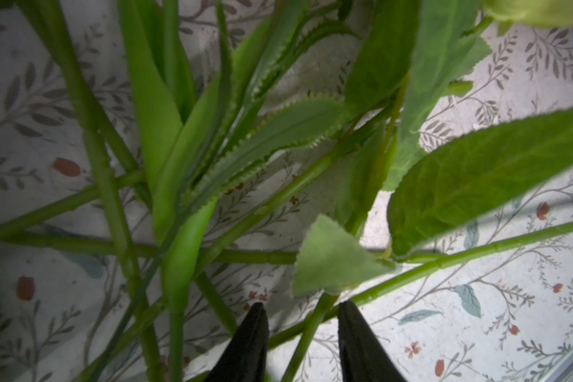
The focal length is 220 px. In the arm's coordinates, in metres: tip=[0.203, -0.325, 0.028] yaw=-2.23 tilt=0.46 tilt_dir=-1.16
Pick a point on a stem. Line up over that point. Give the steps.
Stem: pixel (327, 300)
Where the gripper would land: (293, 294)
Gap right in the picture ≈ 0.016 m
Gap up in the picture ≈ -0.001 m
Picture right, in the arm's axes = (cos(yaw), sin(yaw)) = (cos(-2.23), sin(-2.23)) = (-0.612, -0.790)
Picture up, in the arm's axes = (-sin(yaw), cos(yaw)) = (0.790, -0.612)
Move = gap right · picture right + gap up · picture up = 0.016 · (-0.612, -0.790) + (-0.001) · (0.790, -0.612) = (-0.011, -0.012) m
Target = tip + move = (0.203, -0.325) + (-0.011, -0.012) = (0.192, -0.337) m
Length of the move = √((-0.011)² + (-0.012)²) = 0.016 m
Lined up before moving (within 0.02 m)? 0.016 < 0.02, so yes
